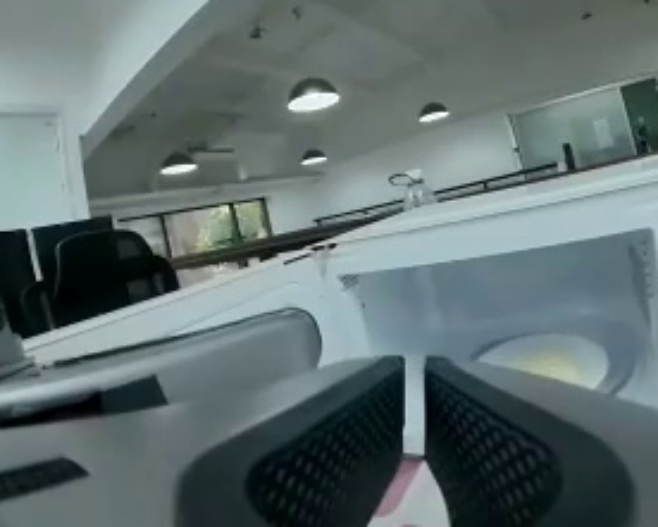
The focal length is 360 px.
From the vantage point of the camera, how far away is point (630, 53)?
306.2cm

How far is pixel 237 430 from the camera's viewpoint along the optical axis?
8.1 cm

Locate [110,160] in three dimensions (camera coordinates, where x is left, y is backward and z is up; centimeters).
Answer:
(322.1, -491.6, 133.8)

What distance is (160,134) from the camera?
16.415 ft

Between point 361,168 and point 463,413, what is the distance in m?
5.311

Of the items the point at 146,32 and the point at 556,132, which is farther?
the point at 556,132

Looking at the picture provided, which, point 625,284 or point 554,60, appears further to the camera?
point 554,60

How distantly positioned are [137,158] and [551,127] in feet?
19.860

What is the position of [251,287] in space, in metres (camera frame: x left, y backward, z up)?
(0.063, -0.301, -0.020)

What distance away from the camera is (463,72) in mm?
4271

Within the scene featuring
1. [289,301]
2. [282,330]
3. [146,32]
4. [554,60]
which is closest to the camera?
[282,330]

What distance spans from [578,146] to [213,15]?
4668 mm

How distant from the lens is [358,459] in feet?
0.320

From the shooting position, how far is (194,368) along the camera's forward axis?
9.3 cm

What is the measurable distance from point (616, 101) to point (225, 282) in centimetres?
541.2

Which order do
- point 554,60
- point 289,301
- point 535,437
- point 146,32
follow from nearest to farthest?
1. point 535,437
2. point 289,301
3. point 146,32
4. point 554,60

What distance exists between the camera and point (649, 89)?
3131 mm

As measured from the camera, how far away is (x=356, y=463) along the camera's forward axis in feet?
0.318

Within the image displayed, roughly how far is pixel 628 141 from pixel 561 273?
16.347 feet

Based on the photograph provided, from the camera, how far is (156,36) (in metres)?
1.819

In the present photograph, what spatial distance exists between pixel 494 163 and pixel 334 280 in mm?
4769

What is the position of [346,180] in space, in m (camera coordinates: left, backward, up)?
(-0.245, -5.308, 1.241)

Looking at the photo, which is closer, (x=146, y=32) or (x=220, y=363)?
(x=220, y=363)
